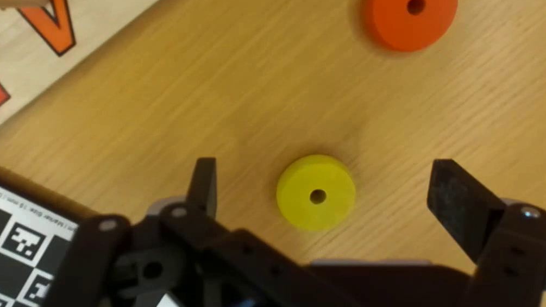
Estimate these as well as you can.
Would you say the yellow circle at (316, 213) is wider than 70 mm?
No

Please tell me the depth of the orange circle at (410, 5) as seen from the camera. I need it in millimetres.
The depth is 164 mm.

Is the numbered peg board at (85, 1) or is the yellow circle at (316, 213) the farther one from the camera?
It would be the yellow circle.

